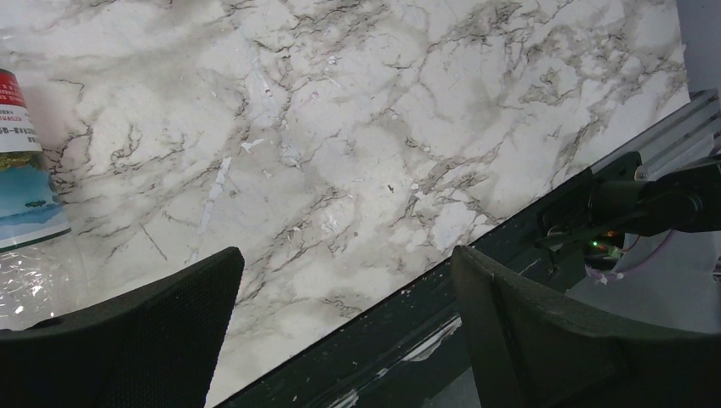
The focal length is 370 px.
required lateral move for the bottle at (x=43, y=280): left
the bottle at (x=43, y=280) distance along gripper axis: 36 millimetres
